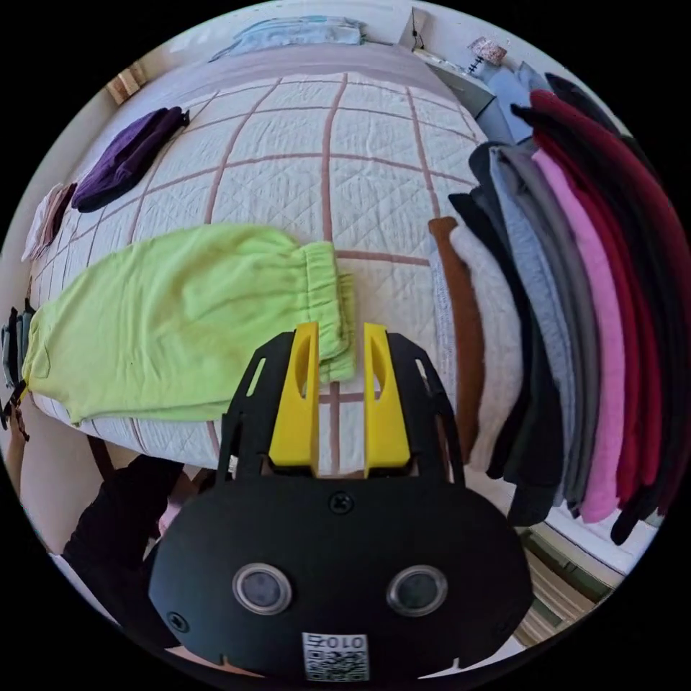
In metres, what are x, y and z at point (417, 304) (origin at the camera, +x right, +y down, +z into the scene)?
(0.081, -0.057, 0.219)

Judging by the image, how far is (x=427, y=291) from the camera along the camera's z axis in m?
0.219

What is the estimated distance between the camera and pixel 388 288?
213 millimetres

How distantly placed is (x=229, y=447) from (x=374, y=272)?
206 millimetres

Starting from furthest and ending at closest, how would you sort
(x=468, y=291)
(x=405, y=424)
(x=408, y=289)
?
(x=408, y=289), (x=468, y=291), (x=405, y=424)

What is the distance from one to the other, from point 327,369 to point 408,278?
13.7 centimetres

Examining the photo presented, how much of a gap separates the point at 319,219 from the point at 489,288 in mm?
187

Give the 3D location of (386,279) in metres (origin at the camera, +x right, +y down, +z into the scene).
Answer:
(0.045, -0.082, 0.212)

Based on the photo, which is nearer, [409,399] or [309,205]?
[409,399]

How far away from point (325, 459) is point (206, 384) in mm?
163

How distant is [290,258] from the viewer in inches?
7.35

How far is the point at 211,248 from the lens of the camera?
17.4 centimetres

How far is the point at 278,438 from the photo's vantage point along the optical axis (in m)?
0.064

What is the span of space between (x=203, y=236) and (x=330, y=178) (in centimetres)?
16.5

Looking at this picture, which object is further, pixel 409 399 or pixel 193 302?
pixel 193 302

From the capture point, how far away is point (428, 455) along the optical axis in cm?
6.0

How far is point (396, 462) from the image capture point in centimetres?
6.0

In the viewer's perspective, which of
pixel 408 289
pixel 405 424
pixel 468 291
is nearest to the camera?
pixel 405 424

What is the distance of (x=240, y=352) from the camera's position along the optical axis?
0.193 m

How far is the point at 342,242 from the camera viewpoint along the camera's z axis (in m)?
0.202

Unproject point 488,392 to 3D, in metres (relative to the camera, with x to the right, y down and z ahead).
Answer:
(0.126, 0.034, 0.151)

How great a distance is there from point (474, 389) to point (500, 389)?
0.032 meters

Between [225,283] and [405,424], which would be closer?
[405,424]
